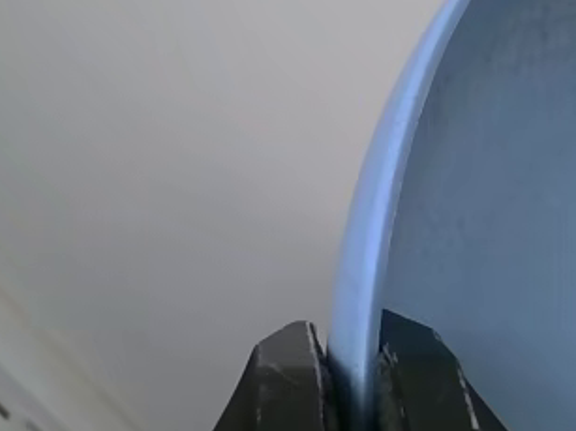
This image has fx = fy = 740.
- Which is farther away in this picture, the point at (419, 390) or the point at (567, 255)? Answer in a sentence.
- Comparing the point at (567, 255) and the point at (419, 390), the more distant object is the point at (567, 255).
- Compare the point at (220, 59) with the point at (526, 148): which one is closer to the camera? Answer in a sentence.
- For the point at (220, 59) versus the point at (526, 148), closer to the camera is the point at (526, 148).
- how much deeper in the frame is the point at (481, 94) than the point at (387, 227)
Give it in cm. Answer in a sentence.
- The additional distance from the camera to the point at (481, 94), beyond the point at (387, 227), is 4 centimetres.
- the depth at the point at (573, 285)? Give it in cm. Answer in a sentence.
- The point at (573, 285) is at a depth of 14 centimetres.
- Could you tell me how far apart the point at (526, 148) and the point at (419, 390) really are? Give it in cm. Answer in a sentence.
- The real-world distance between the point at (526, 148) and the point at (419, 390) is approximately 8 centimetres.
